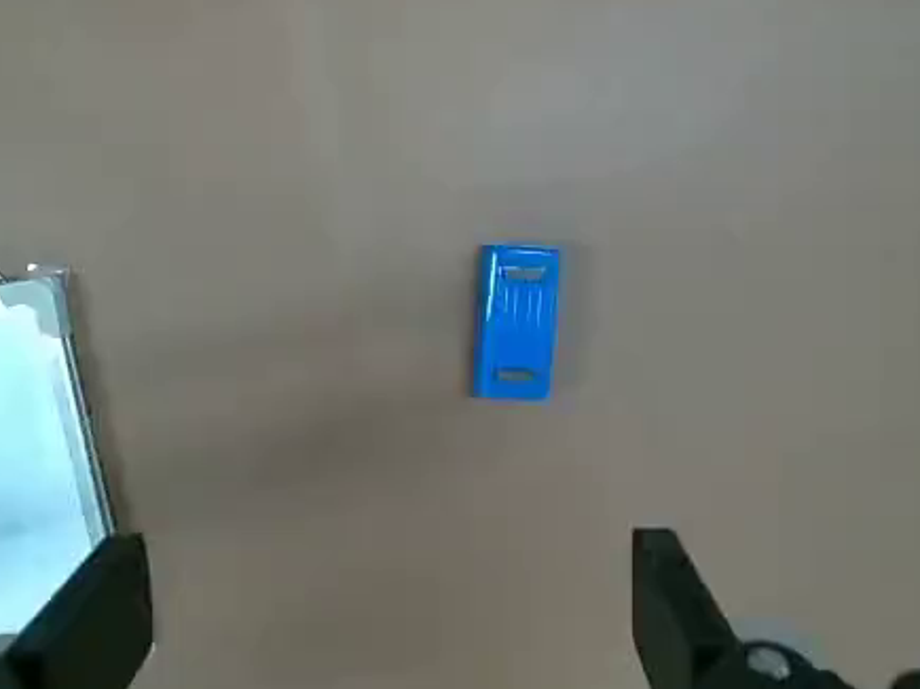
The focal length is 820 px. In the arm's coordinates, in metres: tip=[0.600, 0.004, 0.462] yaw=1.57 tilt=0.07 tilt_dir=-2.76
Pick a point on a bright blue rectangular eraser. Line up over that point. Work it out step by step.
Bright blue rectangular eraser: at (517, 275)
Spot straight below the gripper: (449, 292)
Error right in the image: about 0.047 m
Error up in the image: about 0.016 m
Image right, in the arm's axes = (cos(yaw), sin(yaw)) = (cos(1.57), sin(1.57)) = (0.001, 1.000)
Image up, in the arm's axes = (-sin(yaw), cos(yaw)) = (-1.000, 0.001)
Move = error right * image right + error up * image up = 0.047 * (0.001, 1.000) + 0.016 * (-1.000, 0.001) = (-0.016, 0.047) m
Goal = tip + move = (0.600, 0.004) + (-0.016, 0.047) = (0.584, 0.051) m
Length of the move = sqrt((-0.016)^2 + 0.047^2) = 0.050 m
Lined up already (within 0.02 m)? 0.050 >= 0.02, so no
